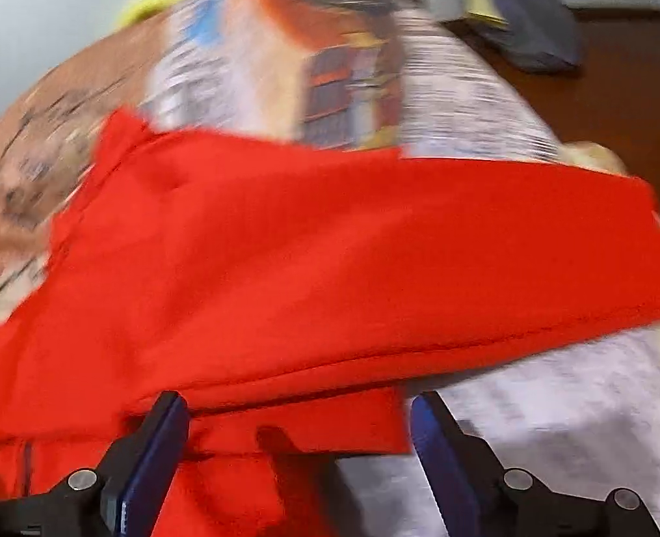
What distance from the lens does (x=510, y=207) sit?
19.2 centimetres

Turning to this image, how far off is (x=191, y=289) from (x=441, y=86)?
275 millimetres

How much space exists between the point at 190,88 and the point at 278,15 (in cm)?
16.4

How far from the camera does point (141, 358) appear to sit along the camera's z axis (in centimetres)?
20.5

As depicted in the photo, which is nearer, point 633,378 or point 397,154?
point 633,378

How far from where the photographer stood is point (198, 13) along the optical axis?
0.459m

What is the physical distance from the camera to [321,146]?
32.3 cm

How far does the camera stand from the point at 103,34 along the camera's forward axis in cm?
104.3

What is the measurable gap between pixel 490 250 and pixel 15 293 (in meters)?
0.596

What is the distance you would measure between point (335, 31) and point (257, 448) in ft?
1.463

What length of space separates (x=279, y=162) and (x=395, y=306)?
0.156m

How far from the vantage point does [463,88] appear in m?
0.314

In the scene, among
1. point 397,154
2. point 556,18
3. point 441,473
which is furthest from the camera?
point 556,18

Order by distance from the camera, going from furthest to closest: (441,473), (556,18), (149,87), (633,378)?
(556,18) > (149,87) > (633,378) > (441,473)

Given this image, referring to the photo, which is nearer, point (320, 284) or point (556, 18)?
point (320, 284)

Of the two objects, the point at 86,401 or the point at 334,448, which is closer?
the point at 334,448

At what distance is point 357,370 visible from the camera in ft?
0.522

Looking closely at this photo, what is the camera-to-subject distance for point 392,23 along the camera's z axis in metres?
0.418

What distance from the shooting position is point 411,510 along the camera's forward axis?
142 mm

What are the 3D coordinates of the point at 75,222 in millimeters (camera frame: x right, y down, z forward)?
(-271, -54, 366)

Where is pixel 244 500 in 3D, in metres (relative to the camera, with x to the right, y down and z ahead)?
(-0.035, 0.097, 0.145)

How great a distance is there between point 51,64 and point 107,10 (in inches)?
12.06

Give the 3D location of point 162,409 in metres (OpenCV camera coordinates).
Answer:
(-0.044, 0.037, 0.094)
